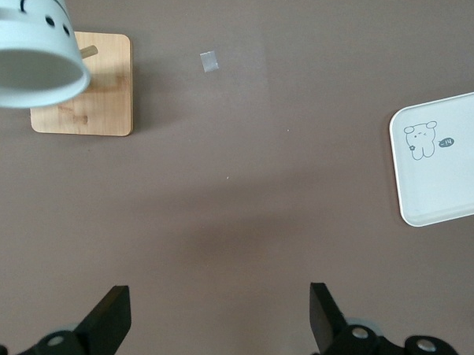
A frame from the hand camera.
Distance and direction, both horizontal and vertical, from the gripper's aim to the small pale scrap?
left 42 mm, up 219 mm
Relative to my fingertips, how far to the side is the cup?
left 174 mm
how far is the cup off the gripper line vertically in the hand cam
up 148 mm
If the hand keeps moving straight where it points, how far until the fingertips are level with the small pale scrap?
356 mm
